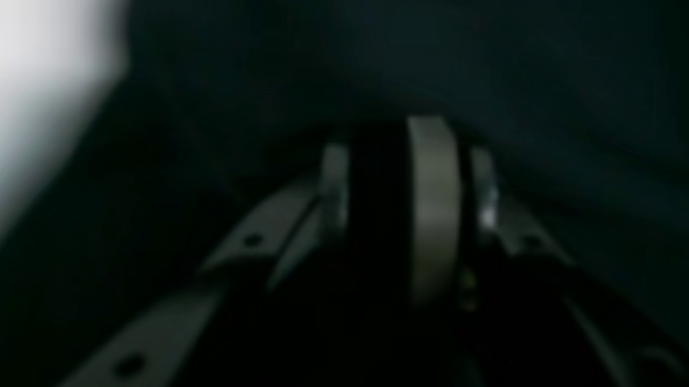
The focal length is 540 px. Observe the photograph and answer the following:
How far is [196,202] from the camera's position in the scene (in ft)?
0.441

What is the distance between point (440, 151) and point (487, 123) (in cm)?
3.2

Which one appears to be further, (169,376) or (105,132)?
(105,132)

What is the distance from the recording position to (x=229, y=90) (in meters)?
0.136

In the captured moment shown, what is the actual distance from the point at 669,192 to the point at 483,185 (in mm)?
54

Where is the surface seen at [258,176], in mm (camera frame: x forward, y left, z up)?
(132, 20, 4)

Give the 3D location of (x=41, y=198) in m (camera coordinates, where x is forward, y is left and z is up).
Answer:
(0.142, 0.074, -0.001)

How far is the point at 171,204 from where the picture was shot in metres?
0.135

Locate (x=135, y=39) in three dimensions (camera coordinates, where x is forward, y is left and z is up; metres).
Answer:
(0.143, 0.052, 0.039)

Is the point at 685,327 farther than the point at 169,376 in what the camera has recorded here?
Yes

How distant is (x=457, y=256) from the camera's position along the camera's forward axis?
94 millimetres

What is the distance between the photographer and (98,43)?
144 millimetres

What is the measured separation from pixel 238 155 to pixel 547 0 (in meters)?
0.085

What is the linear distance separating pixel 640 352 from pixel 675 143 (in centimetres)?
7.5

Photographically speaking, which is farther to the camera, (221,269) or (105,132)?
(105,132)

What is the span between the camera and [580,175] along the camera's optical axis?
0.119 m

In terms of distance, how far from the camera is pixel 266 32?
5.39 inches

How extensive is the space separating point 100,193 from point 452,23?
0.095 metres

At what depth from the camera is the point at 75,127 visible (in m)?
0.143

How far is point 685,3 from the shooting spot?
123 millimetres

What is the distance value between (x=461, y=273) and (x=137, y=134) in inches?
3.40
